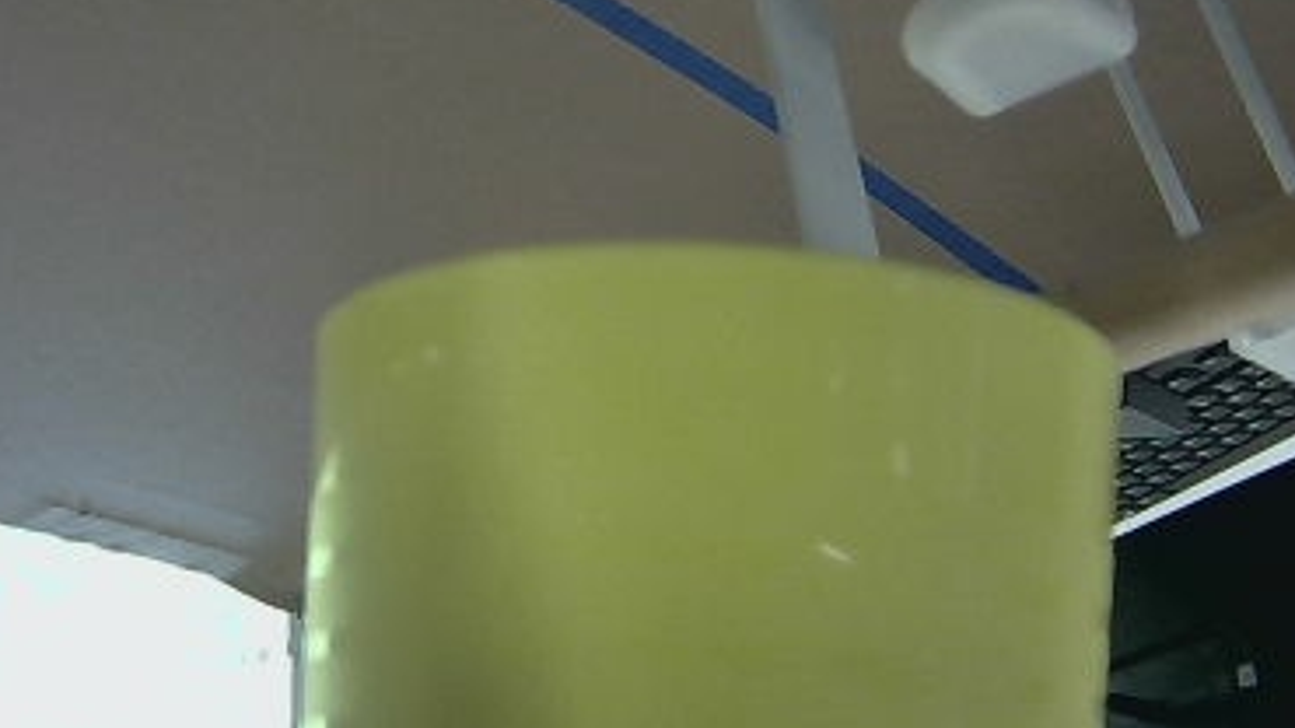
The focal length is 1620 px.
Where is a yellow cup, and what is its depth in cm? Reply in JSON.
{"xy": [705, 708], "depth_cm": 8.5}
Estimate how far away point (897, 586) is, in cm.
8.8
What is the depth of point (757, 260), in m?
0.090
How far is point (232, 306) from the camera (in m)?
0.533
